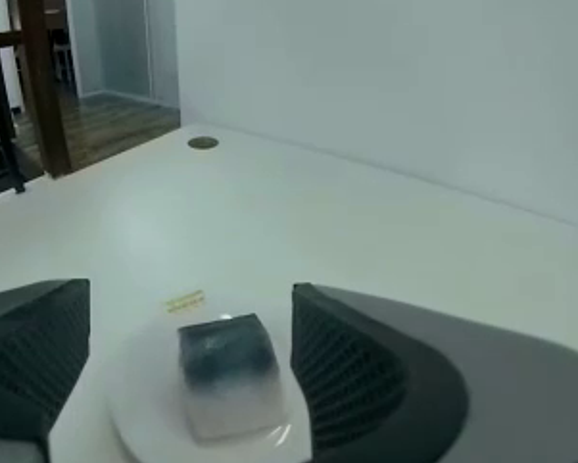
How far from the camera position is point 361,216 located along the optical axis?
393 millimetres

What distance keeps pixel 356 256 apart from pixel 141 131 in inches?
116.77

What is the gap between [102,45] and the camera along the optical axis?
10.282ft

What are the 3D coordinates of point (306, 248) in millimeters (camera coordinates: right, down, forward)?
(19, 19, 333)

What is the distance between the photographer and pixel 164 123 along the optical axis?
284.3 cm

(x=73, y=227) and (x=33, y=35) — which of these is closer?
(x=73, y=227)

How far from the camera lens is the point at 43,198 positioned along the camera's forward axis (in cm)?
30.9

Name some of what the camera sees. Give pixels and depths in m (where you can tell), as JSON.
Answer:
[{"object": "white counter", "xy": [348, 214], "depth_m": 0.393}, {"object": "plate", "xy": [156, 444]}]

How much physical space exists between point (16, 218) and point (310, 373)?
39.1cm

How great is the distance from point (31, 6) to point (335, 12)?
1580mm

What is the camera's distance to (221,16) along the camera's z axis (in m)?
0.445

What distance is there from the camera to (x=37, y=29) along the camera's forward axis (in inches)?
33.43

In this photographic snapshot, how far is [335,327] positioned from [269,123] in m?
0.516

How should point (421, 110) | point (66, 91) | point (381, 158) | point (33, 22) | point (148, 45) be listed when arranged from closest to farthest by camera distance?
point (421, 110), point (381, 158), point (33, 22), point (148, 45), point (66, 91)

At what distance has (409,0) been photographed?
1.111ft

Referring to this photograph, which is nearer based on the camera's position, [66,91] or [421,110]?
[421,110]

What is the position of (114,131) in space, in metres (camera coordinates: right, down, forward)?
(-1.822, -1.003, 2.542)

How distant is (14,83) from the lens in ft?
7.341
